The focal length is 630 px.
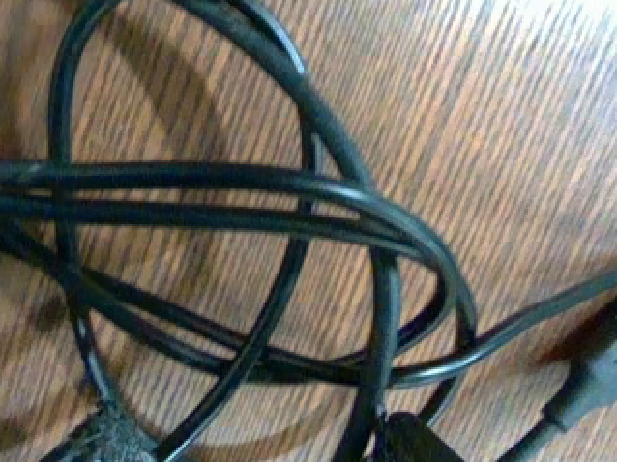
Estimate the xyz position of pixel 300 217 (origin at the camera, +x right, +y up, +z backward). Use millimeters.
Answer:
(-1, 2, -88)

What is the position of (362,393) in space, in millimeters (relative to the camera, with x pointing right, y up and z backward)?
(8, -26, -101)

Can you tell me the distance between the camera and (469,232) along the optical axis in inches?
5.30

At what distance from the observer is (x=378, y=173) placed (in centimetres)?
12.6

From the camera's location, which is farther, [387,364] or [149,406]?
[149,406]

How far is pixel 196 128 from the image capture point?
0.371 feet

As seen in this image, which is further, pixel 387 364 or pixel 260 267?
pixel 260 267

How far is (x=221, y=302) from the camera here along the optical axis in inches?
4.81

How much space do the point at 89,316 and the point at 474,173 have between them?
0.268 feet

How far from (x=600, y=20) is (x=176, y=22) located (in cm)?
8.7

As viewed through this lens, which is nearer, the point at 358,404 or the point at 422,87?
the point at 358,404

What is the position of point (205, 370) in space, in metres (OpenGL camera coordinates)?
(-0.019, -0.026, -0.118)

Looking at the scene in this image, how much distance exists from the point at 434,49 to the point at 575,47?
0.032 meters

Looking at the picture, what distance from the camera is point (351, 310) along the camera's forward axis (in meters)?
0.131

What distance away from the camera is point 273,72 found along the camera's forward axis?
3.81 inches

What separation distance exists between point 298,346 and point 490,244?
46 millimetres

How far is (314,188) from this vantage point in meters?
0.083

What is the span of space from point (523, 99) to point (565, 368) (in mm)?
64

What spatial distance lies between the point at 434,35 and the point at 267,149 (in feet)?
0.129

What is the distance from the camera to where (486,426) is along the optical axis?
0.148 metres

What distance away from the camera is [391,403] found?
0.139 metres
